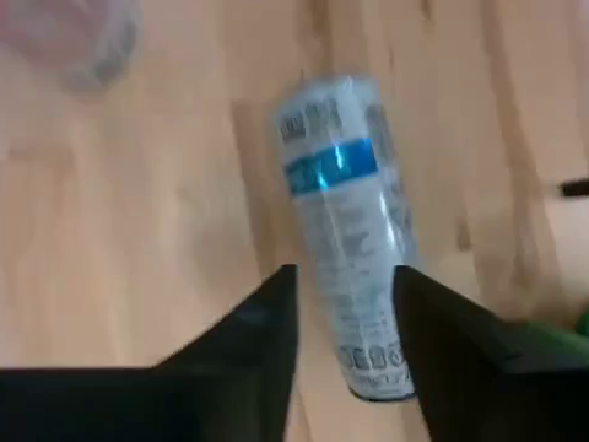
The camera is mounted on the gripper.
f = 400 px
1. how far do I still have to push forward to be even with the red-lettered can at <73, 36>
About 8.5 centimeters
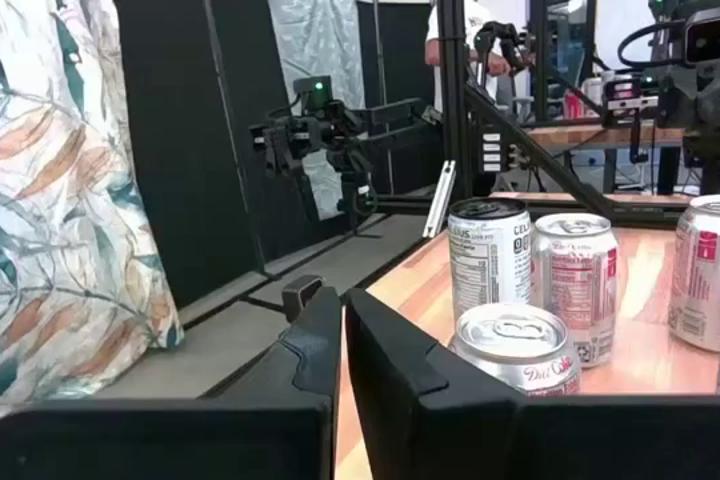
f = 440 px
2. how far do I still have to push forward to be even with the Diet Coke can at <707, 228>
About 21.9 centimeters
